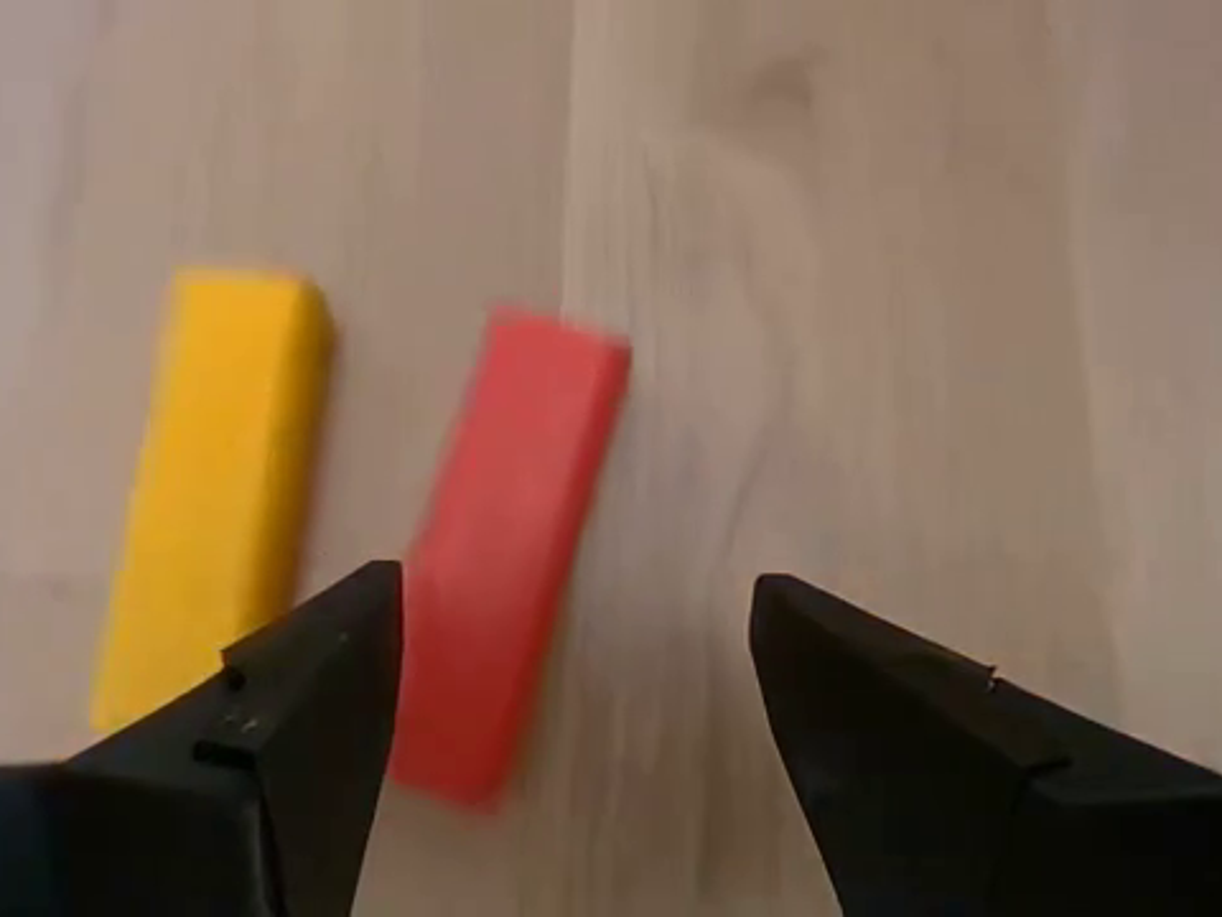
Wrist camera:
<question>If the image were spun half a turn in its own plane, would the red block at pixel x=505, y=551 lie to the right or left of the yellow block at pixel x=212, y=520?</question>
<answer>Left</answer>
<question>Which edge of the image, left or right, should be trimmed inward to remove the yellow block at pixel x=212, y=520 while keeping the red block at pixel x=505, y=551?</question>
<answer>Left</answer>
